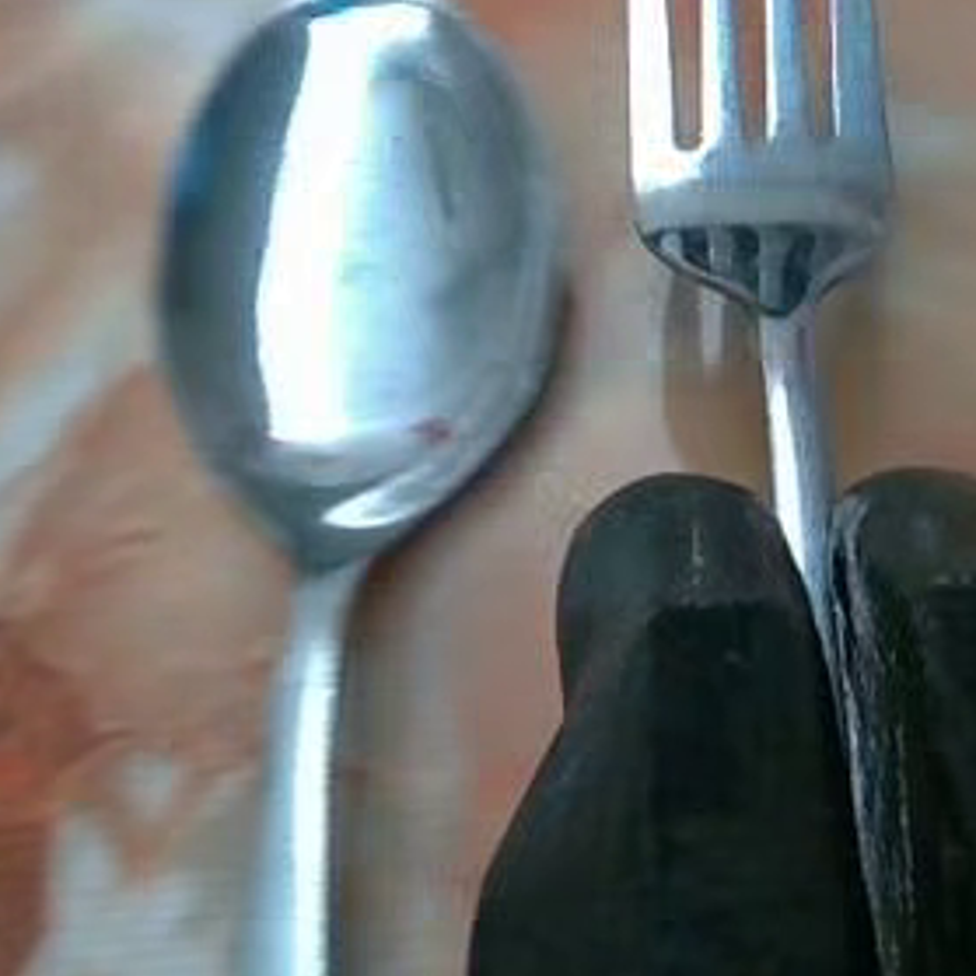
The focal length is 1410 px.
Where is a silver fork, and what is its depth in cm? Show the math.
Pixel: (767, 211)
Edge pixels: (639, 205), (891, 198)
Span in the image = sqrt((891 - 639)^2 + (205 - 198)^2) = 252 px
Real span ≈ 2.6 cm
Distance from the camera = focal length * real span / span in the image = 1410 * 2.6 / 252 = 14.5 cm
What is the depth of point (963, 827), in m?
0.063
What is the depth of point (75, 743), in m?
0.135
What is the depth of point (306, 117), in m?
0.139
